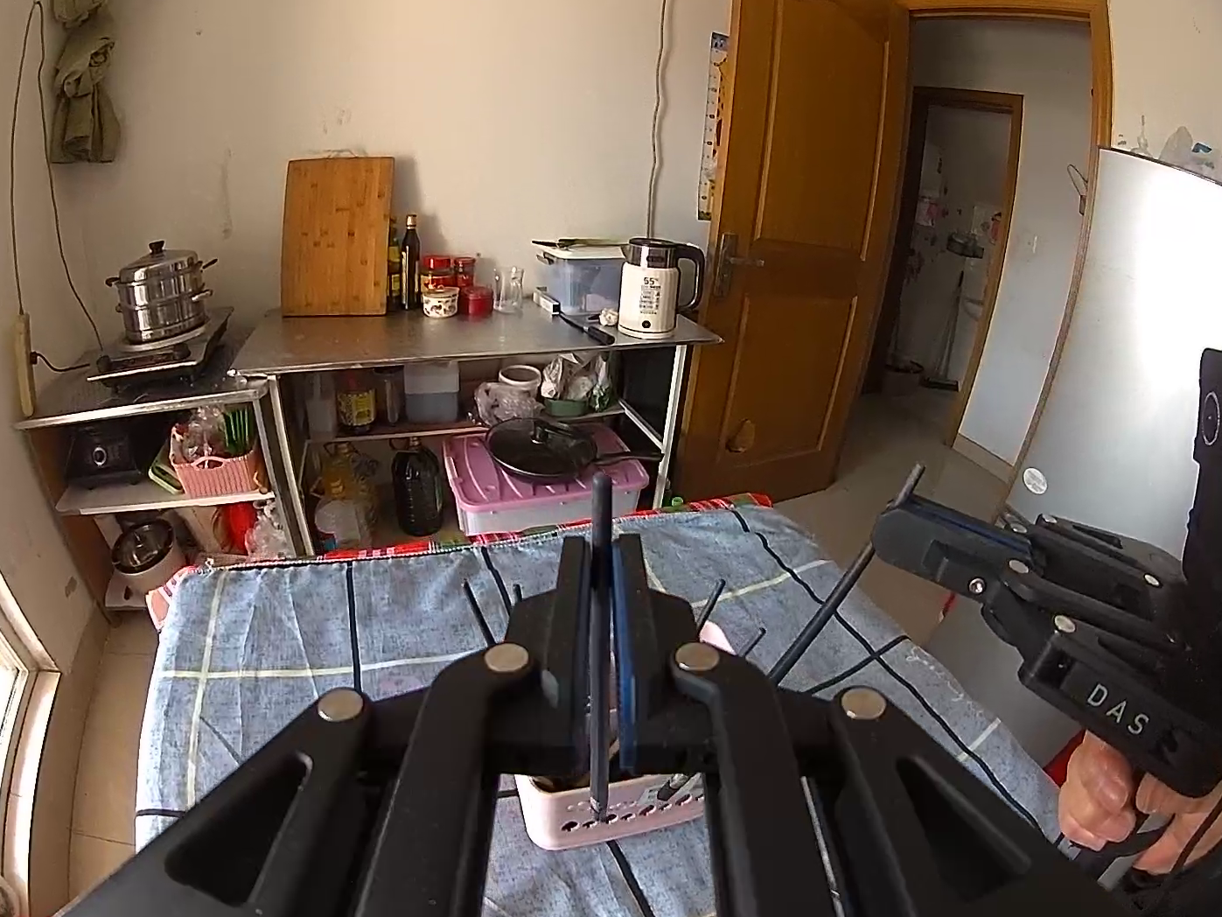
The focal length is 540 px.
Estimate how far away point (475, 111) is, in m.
1.319
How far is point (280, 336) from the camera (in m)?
1.139
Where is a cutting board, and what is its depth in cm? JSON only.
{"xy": [335, 199], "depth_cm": 123.6}
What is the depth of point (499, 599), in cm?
52.3
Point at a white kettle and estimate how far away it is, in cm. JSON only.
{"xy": [651, 274], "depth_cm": 125.6}
